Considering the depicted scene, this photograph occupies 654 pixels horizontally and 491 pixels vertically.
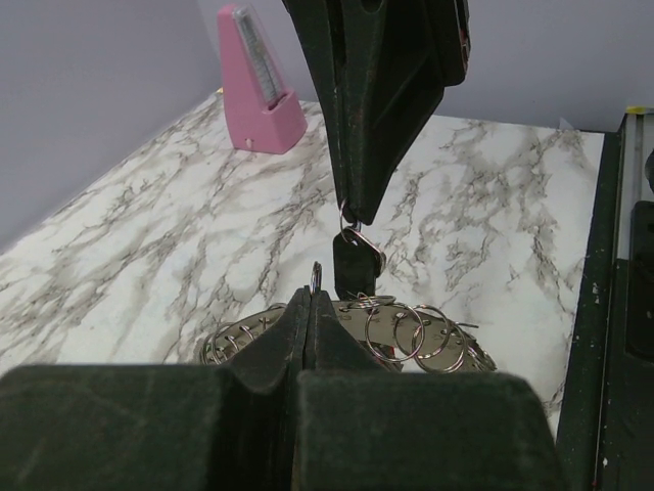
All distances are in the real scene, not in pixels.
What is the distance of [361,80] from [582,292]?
13.60 inches

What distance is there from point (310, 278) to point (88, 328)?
0.25 metres

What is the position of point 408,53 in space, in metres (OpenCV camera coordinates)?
(0.033, -0.082, 0.167)

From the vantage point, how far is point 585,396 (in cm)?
31.7

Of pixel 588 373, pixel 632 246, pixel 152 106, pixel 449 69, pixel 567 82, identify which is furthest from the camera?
pixel 152 106

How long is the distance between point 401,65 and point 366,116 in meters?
0.04

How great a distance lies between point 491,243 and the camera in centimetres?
43.7

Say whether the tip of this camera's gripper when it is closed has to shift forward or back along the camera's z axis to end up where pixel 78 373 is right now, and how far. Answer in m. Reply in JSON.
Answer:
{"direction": "back", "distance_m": 0.115}

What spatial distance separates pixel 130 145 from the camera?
718mm

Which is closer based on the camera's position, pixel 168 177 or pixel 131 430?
pixel 131 430

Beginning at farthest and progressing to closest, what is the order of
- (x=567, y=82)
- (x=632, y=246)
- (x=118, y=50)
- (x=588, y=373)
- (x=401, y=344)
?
(x=118, y=50) → (x=567, y=82) → (x=632, y=246) → (x=588, y=373) → (x=401, y=344)

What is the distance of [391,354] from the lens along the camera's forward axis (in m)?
0.16

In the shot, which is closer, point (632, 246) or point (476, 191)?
point (632, 246)

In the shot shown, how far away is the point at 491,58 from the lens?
1.947 ft

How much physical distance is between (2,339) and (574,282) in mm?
618

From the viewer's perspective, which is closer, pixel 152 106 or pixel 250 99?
pixel 250 99

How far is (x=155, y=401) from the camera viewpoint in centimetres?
3.2

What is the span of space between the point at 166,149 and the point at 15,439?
74.5 cm

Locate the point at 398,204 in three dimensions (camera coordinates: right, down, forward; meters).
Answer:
(0.086, -0.058, 0.505)

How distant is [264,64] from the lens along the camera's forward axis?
0.58 m

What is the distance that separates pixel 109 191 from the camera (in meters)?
0.63

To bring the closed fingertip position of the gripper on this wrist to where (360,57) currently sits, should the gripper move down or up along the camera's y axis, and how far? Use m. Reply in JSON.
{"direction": "up", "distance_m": 0.089}

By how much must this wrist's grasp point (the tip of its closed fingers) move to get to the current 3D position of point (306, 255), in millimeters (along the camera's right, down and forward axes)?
(-21, -13, 318)

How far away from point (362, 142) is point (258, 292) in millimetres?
314

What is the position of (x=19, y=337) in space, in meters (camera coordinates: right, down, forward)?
(-0.351, 0.098, 0.448)

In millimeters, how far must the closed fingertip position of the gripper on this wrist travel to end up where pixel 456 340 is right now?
60

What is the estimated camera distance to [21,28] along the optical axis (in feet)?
1.74
